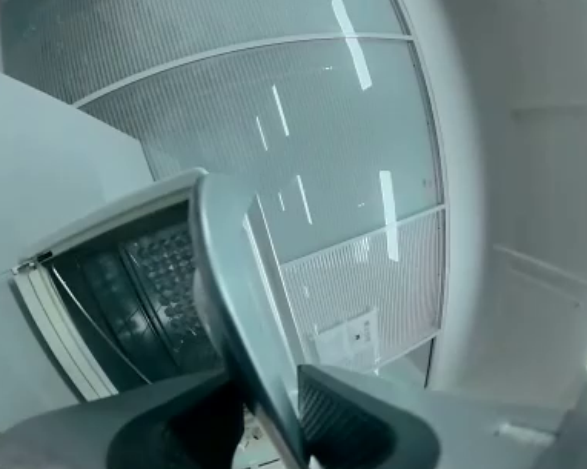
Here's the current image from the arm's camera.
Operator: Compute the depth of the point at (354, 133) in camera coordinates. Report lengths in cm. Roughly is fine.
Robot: 115 centimetres
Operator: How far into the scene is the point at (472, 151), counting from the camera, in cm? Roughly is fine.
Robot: 145 centimetres
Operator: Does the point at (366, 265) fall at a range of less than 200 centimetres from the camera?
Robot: yep
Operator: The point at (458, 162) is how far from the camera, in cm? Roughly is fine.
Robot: 142 centimetres
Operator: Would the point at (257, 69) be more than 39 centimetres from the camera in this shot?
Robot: yep
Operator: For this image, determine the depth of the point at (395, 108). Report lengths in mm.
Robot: 1193 millimetres
